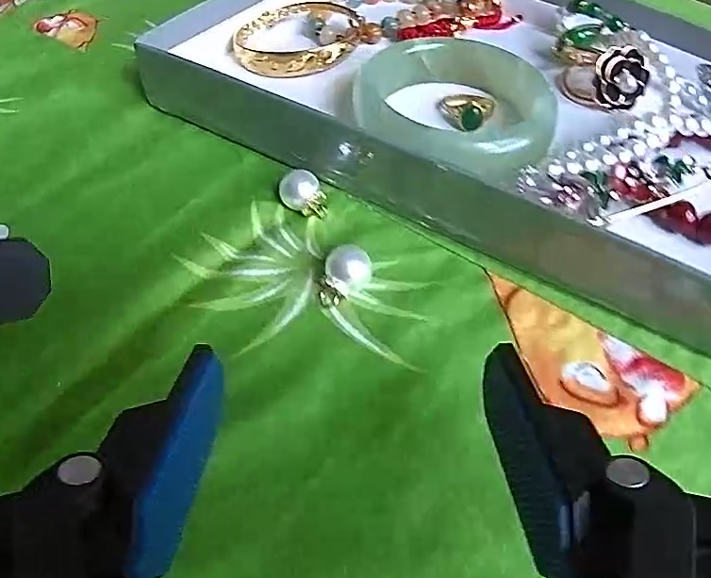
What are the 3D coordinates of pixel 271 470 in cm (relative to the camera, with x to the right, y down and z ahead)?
(-2.1, 4.6, 14.0)

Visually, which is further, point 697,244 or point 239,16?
point 239,16

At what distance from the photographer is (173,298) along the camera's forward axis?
17.3 cm

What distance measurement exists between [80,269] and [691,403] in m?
0.195

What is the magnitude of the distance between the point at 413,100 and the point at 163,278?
125mm

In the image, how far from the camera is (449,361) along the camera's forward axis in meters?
0.159

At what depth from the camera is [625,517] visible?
0.225ft

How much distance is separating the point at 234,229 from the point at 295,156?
3.4 cm

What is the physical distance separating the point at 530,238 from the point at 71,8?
320mm

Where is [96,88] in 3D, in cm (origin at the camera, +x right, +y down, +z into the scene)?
(-12.4, -9.3, 24.6)

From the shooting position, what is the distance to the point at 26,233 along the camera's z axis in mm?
190

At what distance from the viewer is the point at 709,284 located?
0.442 ft

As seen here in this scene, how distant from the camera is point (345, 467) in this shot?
0.461 ft

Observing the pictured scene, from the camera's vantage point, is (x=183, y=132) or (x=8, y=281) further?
(x=183, y=132)

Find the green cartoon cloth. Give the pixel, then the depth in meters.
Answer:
(349, 536), 0.130 meters

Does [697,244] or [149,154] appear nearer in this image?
[697,244]

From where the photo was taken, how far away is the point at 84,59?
264mm

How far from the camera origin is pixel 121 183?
0.674 ft

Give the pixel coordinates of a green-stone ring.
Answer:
(466, 110)

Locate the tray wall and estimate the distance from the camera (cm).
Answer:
[443,197], 17.2 cm
